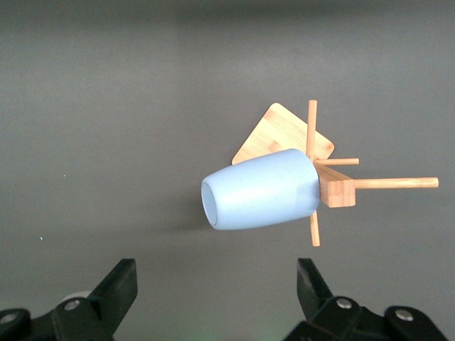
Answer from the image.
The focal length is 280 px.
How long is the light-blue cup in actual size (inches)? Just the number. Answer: 4.8
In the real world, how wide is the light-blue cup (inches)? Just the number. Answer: 2.7
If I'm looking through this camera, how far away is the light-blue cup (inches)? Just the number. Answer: 10.5
